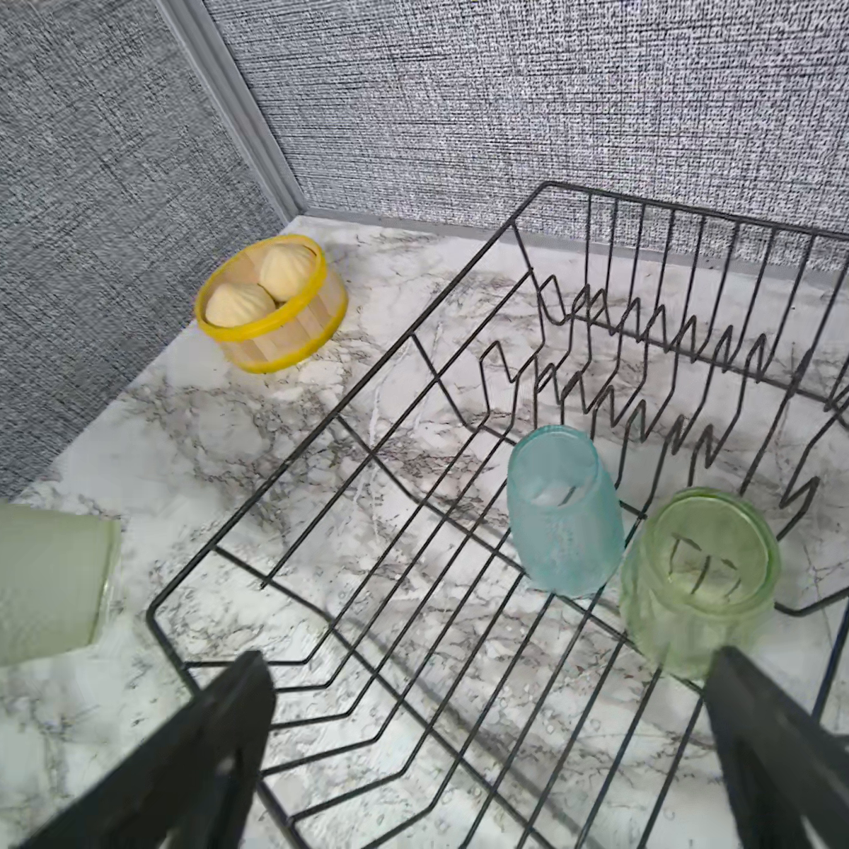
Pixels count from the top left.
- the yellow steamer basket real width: 149 millimeters
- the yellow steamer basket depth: 533 millimeters
